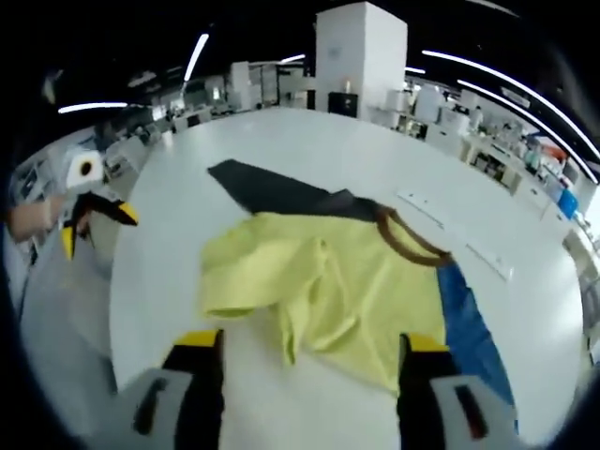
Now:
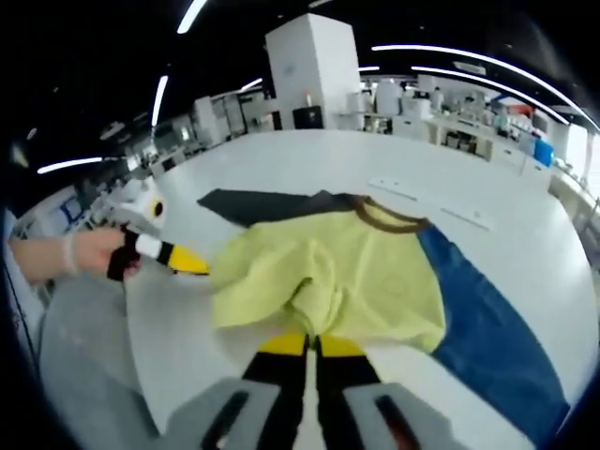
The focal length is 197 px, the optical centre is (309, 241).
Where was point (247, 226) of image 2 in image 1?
[253, 212]
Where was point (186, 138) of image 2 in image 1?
[216, 98]
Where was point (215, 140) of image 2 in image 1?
[244, 105]
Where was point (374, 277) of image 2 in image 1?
[381, 311]
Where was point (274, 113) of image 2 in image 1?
[309, 92]
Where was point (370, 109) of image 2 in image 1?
[408, 110]
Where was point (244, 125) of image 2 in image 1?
[277, 96]
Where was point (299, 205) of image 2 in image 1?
[316, 201]
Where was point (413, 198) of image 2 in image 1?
[441, 223]
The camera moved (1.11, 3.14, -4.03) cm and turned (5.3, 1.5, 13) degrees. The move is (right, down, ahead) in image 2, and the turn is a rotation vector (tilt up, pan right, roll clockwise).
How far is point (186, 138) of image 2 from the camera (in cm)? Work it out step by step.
Same point in image 1: (216, 98)
Lens distortion: too large to triangulate
Depth by eye ≈ 438.8 cm
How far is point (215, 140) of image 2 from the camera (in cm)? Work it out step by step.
Same point in image 1: (244, 105)
Lens distortion: too large to triangulate
Depth by eye ≈ 485.3 cm
